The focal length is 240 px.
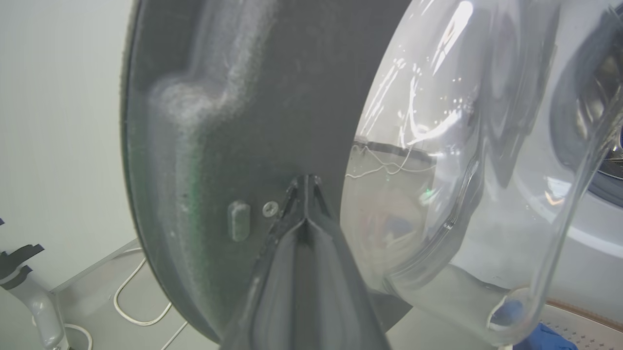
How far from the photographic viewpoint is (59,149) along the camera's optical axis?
52.2cm

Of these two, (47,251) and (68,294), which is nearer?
(47,251)

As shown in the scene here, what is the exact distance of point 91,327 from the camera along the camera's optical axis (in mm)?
596

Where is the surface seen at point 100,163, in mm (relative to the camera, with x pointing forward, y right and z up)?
(599, -537, 12)

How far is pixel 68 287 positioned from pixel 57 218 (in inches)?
9.37

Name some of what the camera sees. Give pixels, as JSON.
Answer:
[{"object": "glass", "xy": [438, 146]}]

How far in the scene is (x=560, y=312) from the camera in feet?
1.26

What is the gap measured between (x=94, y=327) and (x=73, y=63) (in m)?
0.66

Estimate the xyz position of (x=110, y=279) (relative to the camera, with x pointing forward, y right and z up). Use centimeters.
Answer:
(72.6, -62.8, -35.2)

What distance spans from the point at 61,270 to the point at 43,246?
9.6 cm

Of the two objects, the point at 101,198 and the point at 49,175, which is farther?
the point at 101,198

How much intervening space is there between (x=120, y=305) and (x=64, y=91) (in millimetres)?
579

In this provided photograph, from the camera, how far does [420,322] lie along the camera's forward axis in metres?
0.54

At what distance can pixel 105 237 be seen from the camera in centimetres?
67.9

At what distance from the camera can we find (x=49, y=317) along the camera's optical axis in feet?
1.74

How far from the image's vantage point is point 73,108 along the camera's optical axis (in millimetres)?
509

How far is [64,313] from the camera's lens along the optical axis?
62.8cm
